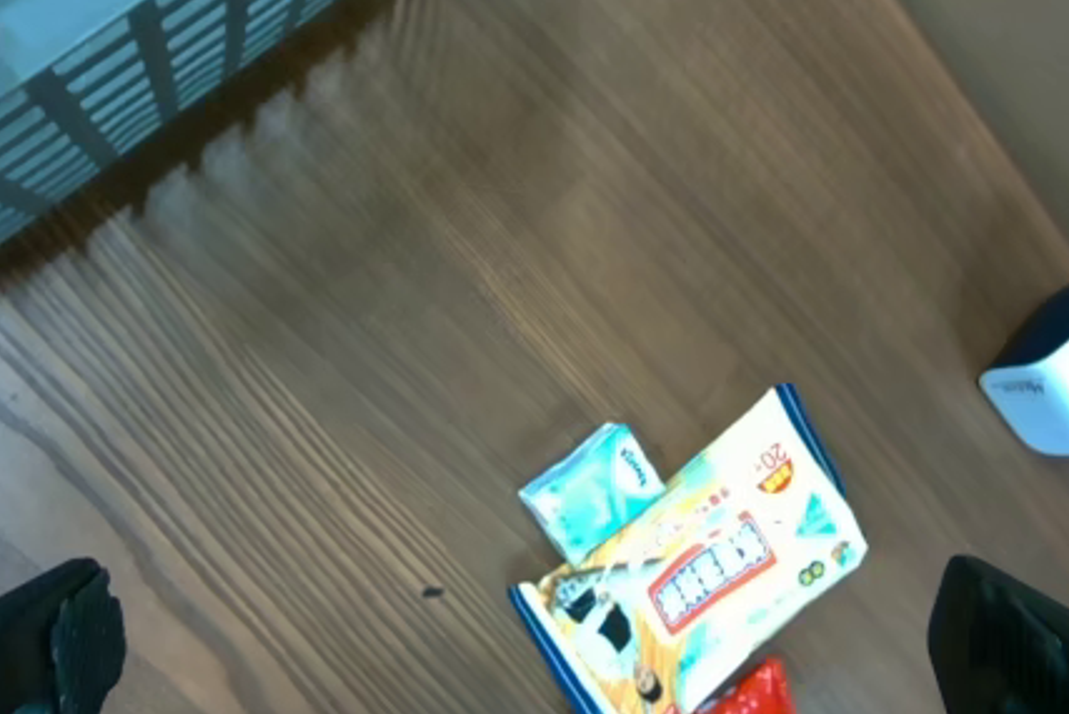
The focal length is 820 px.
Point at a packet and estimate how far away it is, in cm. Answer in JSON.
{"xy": [652, 617], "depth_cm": 48.5}
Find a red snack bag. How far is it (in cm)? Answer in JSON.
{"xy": [757, 712], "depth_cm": 51.5}
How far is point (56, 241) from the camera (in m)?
0.425
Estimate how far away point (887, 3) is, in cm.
59.0
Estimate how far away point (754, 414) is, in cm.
52.7
